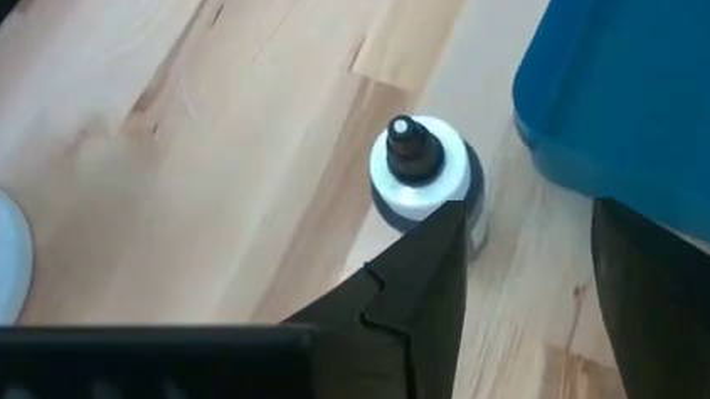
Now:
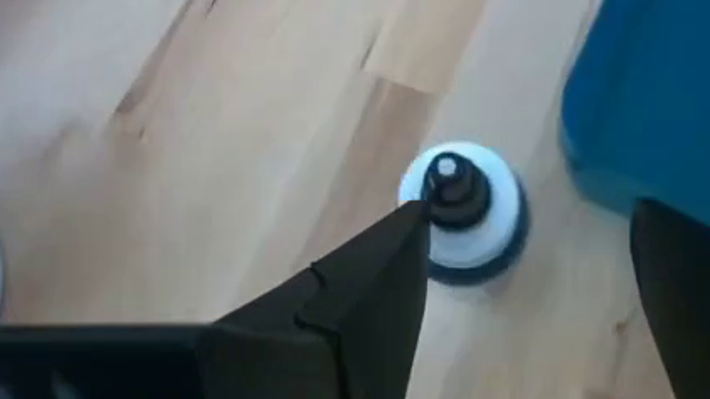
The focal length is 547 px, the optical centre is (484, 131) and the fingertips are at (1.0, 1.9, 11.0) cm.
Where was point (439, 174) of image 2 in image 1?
[394, 132]
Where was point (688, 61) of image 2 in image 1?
[636, 54]
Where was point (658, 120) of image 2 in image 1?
[609, 107]
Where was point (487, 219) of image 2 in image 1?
[439, 176]
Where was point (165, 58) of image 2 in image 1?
[176, 61]
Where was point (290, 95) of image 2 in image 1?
[286, 93]
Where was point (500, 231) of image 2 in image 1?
[451, 185]
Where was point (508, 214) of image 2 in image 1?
[460, 171]
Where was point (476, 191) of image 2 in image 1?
[428, 150]
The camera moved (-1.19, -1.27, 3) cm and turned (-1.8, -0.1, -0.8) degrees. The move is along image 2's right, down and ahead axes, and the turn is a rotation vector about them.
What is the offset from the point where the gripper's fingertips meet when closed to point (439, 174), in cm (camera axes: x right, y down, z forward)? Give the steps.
Same point in image 1: (394, 132)
Lens distortion: small
Corrected for the turn = (394, 132) rotated by (1.8, 0.1, 0.8) degrees = (395, 114)
Shift in y = 114 - 174 = -60 px
Pixels from centre = 114 - 131 = -17 px
Depth = (focal length * move down - pixels from centre * move ahead) / shift = (547 * (-1.27) - (-17) * 3) / (-60) = (-694.69 - (-51)) / (-60) = -643.69 / (-60) = 10.7 cm
Right of the camera = (x - centre x) * depth / focal length = (439 - 484) * 10.7 / 547 = -0.9 cm
Down from the camera = (y - centre y) * depth / focal length = (174 - 131) * 10.7 / 547 = 0.8 cm
Offset = (right, down, depth) - fingertips = (-0.9, 0.8, 10.7) - (1.0, 1.9, 11.0) = (-1.9, -1.1, -0.3) cm
Between the fingers? maybe
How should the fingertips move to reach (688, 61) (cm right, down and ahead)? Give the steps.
Same point in image 1: (636, 54)
Lens distortion: small
Corrected for the turn = (636, 54) rotated by (1.8, 0.1, 0.8) degrees = (639, 39)
Shift in x = 639 - 688 = -49 px
Pixels from centre = 639 - 484 = 155 px
Depth = (focal length * move right - pixels from centre * move ahead) / shift = (547 * (-1.19) - 155 * 3) / (-49) = (-650.93 - 465) / (-49) = -1115.93 / (-49) = 22.8 cm
Right of the camera = (x - centre x) * depth / focal length = (688 - 484) * 22.8 / 547 = 8.5 cm
Down from the camera = (y - centre y) * depth / focal length = (61 - 131) * 22.8 / 547 = -2.9 cm
Offset = (right, down, depth) - fingertips = (8.5, -2.9, 22.8) - (1.0, 1.9, 11.0) = (7.5, -4.8, 11.8) cm
Between the fingers? no
